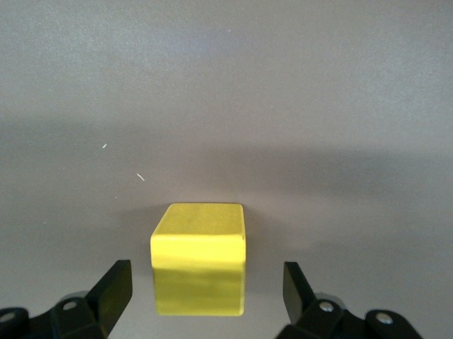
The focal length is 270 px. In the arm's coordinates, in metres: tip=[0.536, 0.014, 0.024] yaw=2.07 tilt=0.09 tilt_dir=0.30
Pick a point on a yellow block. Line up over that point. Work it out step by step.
Yellow block: pixel (199, 263)
Going straight down, the gripper lands at: (210, 270)
Error right in the picture ≈ -0.004 m
Error up in the picture ≈ 0.016 m
Picture right, in the arm's axes = (cos(yaw), sin(yaw)) = (cos(2.07), sin(2.07)) = (-0.479, 0.878)
Picture up, in the arm's axes = (-sin(yaw), cos(yaw)) = (-0.878, -0.479)
Move = error right * picture right + error up * picture up = -0.004 * (-0.479, 0.878) + 0.016 * (-0.878, -0.479) = (-0.012, -0.011) m
Target = tip + move = (0.536, 0.014) + (-0.012, -0.011) = (0.524, 0.003) m
Length of the move = sqrt((-0.012)^2 + (-0.011)^2) = 0.016 m
Already lined up (within 0.02 m)? 0.016 < 0.02, so yes
